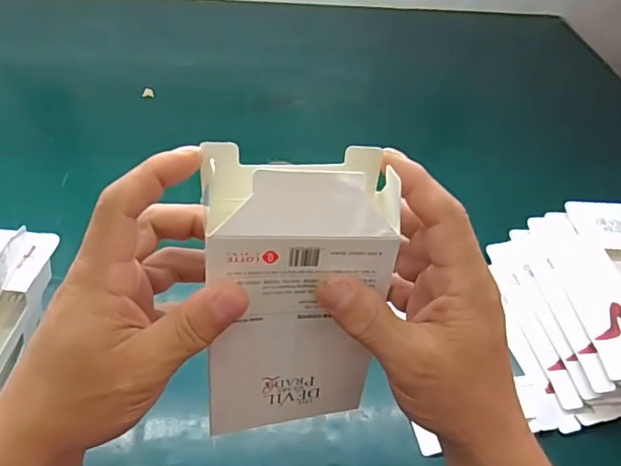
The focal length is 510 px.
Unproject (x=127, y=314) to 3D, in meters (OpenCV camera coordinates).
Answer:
(-0.086, 0.038, 0.238)

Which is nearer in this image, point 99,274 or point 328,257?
point 99,274

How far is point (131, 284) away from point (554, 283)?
451 mm

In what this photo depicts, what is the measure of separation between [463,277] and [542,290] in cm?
33.9

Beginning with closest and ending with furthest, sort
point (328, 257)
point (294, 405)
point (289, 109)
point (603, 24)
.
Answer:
point (328, 257), point (294, 405), point (289, 109), point (603, 24)

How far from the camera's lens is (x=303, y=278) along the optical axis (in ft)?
0.849

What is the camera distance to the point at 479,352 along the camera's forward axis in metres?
0.247

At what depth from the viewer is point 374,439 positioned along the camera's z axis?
1.452 feet

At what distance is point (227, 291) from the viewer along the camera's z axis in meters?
0.244

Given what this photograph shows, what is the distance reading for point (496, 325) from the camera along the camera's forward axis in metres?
0.251

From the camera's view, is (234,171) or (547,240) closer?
(234,171)

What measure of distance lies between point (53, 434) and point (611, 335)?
0.465 metres

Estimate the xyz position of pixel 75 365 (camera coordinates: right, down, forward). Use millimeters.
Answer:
(-101, 57, 219)

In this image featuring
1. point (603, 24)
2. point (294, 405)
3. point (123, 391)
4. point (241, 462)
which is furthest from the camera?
point (603, 24)

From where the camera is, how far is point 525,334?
52.6 centimetres

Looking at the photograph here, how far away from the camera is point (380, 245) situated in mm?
253

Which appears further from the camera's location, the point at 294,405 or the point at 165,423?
the point at 165,423

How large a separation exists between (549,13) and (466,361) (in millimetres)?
1158

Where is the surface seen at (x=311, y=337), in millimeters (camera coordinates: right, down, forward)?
(1, 58, 282)

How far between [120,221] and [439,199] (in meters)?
0.153

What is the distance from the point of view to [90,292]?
0.748 feet

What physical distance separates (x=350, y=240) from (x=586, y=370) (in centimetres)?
34.7

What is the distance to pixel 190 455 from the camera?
0.421m
